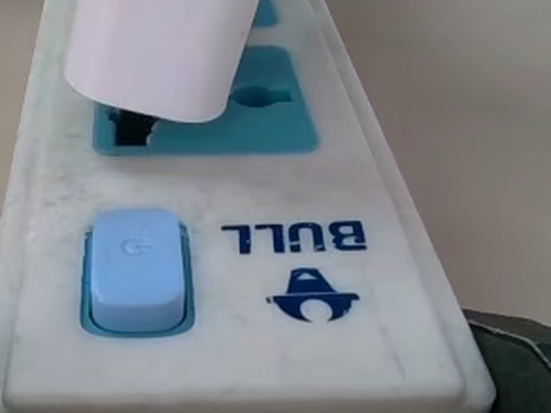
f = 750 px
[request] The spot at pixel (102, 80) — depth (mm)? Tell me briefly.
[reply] The camera is separated from the spot at pixel (102, 80) by 98 millimetres.
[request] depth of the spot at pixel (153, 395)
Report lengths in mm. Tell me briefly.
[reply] Along the camera's viewing axis, the spot at pixel (153, 395) is 74 millimetres out.
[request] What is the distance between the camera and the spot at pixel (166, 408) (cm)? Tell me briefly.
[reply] In camera coordinates, the spot at pixel (166, 408) has a depth of 7.4 centimetres.
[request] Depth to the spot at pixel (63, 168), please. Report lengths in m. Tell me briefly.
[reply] The depth of the spot at pixel (63, 168) is 0.101 metres.
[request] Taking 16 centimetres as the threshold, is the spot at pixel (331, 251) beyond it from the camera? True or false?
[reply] False
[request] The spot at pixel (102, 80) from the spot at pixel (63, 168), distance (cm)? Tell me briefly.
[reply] distance from the spot at pixel (102, 80) to the spot at pixel (63, 168) is roughly 1.3 centimetres
